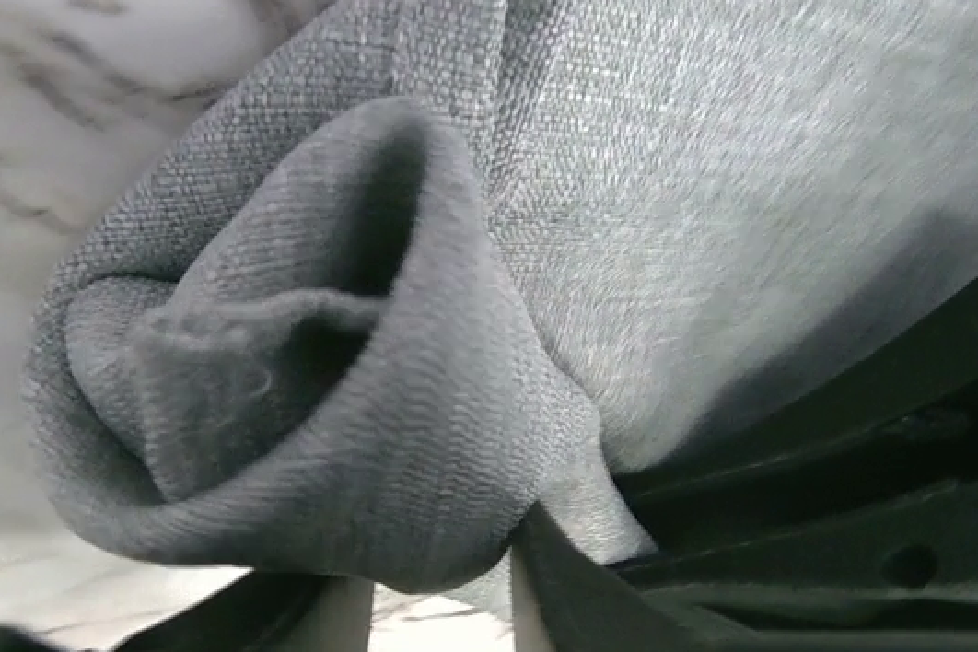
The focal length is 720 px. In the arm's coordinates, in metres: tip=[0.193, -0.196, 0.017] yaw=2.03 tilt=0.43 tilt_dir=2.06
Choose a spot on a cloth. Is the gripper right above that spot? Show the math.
Cloth: at (531, 225)
Where the gripper would land: (429, 480)
Error right in the image ≈ 0.017 m
Error up in the image ≈ 0.062 m
Image right, in the arm's axes = (cos(yaw), sin(yaw)) = (cos(2.03), sin(2.03)) = (-0.443, 0.896)
Image up, in the arm's axes = (-sin(yaw), cos(yaw)) = (-0.896, -0.443)
Move = error right × image right + error up × image up = 0.017 × (-0.443, 0.896) + 0.062 × (-0.896, -0.443) = (-0.063, -0.012) m
Goal = tip + move = (0.193, -0.196) + (-0.063, -0.012) = (0.130, -0.208) m
Distance to move = √((-0.063)² + (-0.012)²) = 0.064 m
Lined up (within 0.02 m)? 0.064 ≥ 0.02, so no
